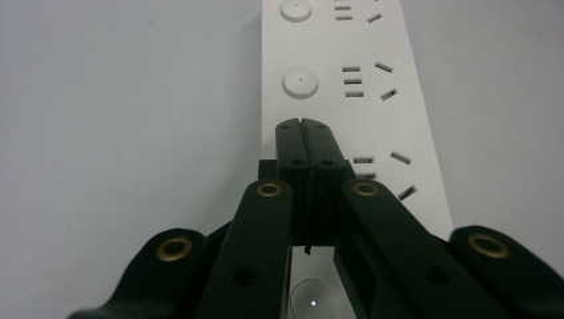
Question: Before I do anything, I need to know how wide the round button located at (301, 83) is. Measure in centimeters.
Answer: 1.5 cm

